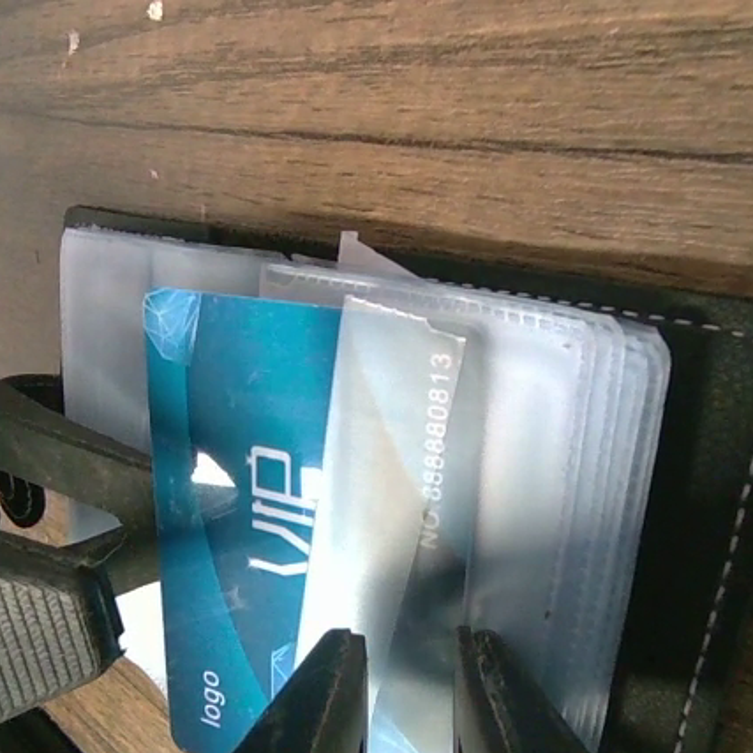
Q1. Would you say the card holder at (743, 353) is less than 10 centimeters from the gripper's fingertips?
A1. yes

